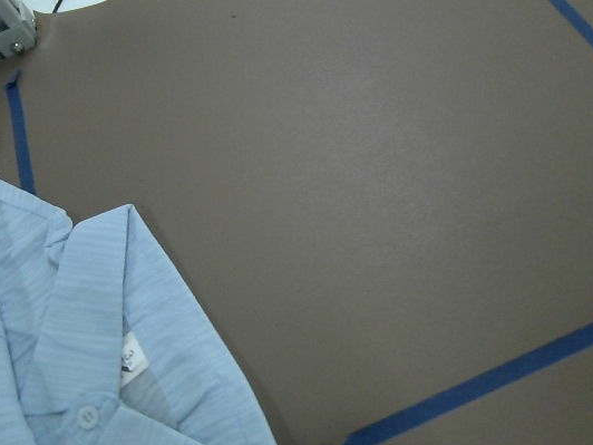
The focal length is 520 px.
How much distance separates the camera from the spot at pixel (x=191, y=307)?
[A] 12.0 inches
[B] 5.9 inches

[A]

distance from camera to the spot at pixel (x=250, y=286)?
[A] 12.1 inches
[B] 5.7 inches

[A]

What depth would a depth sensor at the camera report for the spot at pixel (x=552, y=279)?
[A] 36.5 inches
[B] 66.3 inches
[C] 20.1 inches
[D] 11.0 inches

[D]

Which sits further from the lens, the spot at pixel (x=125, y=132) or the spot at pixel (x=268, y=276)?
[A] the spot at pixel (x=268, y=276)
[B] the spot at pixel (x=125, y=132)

[B]

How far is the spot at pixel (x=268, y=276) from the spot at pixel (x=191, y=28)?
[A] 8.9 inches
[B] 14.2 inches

[A]

